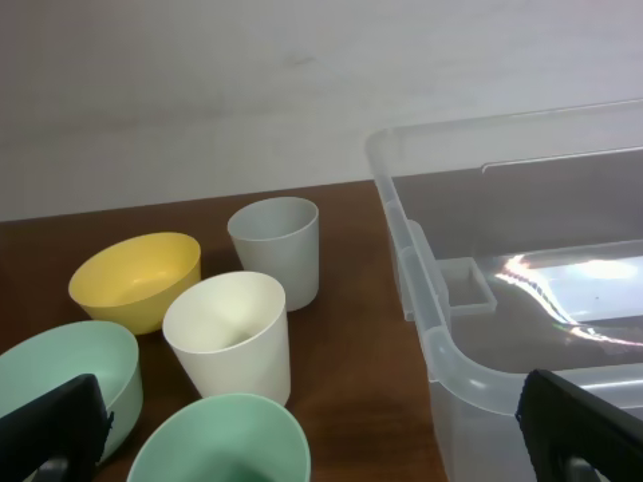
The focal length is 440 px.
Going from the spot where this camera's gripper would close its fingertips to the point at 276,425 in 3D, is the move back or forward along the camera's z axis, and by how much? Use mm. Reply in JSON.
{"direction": "forward", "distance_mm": 104}

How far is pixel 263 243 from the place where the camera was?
1.117ft

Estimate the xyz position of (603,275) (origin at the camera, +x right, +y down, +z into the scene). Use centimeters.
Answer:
(24.1, 2.9, 37.1)

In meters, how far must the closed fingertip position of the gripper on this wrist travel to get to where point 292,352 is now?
0.255

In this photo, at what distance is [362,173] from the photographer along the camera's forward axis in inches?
24.31

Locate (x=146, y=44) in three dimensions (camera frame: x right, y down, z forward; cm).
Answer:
(-21.8, -24.5, 53.8)

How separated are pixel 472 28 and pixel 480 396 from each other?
533 mm

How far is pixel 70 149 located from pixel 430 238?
0.513m

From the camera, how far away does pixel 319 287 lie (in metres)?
0.413

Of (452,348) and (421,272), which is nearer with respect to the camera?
(452,348)

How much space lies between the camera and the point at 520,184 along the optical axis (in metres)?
0.363

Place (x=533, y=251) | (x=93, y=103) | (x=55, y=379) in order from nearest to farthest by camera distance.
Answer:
(x=55, y=379) → (x=533, y=251) → (x=93, y=103)

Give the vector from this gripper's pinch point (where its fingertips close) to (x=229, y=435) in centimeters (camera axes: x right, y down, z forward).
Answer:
(-4.4, 6.2, 11.8)

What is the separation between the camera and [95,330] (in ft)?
1.075

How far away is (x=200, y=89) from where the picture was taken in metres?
0.564

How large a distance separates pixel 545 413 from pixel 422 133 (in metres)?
0.277

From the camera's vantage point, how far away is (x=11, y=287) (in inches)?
19.12

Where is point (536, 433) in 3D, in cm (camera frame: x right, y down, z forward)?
(4.4, 4.0, 8.9)

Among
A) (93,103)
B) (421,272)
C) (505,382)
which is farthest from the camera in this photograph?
(93,103)

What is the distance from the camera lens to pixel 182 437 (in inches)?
7.91

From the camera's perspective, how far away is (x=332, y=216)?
0.535 m

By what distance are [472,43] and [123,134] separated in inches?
18.55

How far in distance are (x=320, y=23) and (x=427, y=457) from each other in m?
0.481

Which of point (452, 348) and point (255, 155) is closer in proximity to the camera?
point (452, 348)

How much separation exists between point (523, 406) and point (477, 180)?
290mm

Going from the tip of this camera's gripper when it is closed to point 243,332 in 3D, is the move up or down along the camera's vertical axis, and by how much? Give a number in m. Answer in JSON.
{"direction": "down", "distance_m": 0.033}

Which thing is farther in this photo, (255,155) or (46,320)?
(255,155)
